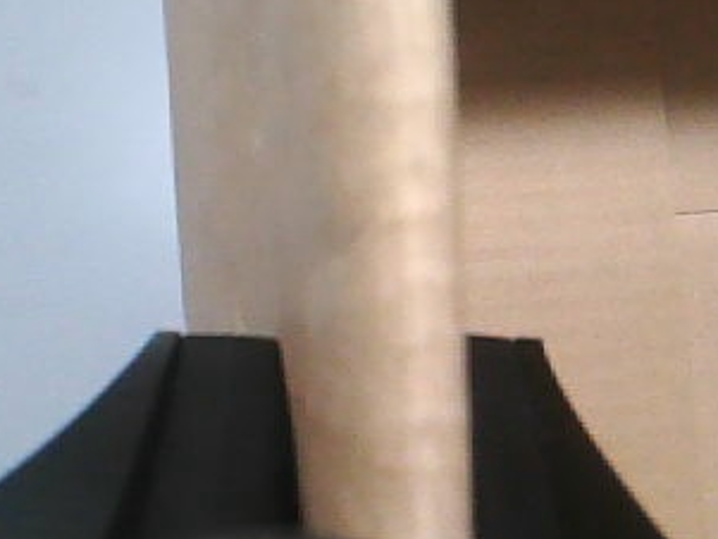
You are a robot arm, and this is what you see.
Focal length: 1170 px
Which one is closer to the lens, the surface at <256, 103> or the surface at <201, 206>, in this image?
the surface at <256, 103>

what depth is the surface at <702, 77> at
343 mm

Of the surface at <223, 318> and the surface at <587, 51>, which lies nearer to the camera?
the surface at <223, 318>

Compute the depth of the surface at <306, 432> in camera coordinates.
98 mm

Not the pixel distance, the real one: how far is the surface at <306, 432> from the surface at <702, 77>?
275 mm

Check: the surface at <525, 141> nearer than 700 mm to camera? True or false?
true

